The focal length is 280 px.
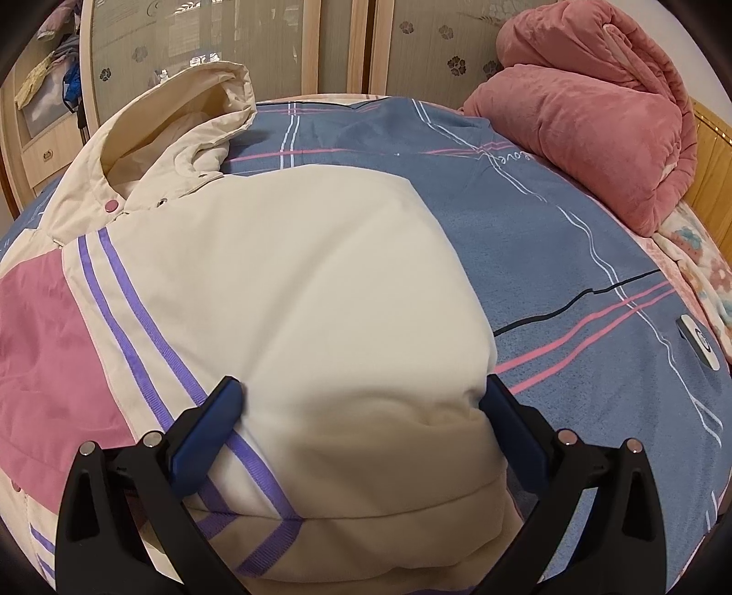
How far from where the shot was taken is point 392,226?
0.430ft

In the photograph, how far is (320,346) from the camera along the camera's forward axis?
0.106 meters

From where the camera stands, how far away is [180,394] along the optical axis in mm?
97

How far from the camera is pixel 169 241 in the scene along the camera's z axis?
0.130 metres

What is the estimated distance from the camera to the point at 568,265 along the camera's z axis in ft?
0.666

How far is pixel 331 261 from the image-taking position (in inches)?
4.90

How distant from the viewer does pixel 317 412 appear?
3.65 inches

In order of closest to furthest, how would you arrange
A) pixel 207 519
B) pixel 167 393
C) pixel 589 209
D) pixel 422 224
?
pixel 207 519 → pixel 167 393 → pixel 422 224 → pixel 589 209

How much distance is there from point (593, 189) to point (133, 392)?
2.281 ft

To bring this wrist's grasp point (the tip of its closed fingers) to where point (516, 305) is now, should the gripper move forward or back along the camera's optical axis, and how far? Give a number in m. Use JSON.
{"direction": "forward", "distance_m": 0.039}

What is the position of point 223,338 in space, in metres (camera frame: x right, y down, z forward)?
(-0.060, 0.017, 0.112)

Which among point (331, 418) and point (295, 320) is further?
point (295, 320)

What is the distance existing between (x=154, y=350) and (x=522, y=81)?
0.789 meters

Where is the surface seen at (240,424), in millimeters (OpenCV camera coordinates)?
(-46, 48, 93)

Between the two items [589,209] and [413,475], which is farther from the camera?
[589,209]

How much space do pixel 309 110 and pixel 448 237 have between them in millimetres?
509

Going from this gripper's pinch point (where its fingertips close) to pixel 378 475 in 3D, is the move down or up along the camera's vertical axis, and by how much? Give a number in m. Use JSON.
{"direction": "down", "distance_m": 0.022}

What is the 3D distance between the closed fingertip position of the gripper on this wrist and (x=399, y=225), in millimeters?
74

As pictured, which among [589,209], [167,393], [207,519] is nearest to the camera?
[207,519]

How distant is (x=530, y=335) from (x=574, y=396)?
0.159 feet

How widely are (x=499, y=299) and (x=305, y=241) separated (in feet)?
0.419

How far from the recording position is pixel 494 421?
8.9 centimetres

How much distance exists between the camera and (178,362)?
0.105m

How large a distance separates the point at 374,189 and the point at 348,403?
0.108m

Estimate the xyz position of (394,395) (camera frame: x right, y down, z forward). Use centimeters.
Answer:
(1.1, 3.3, 9.3)

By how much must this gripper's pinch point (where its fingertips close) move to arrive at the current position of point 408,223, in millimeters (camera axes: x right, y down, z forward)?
(21, -73, 3)
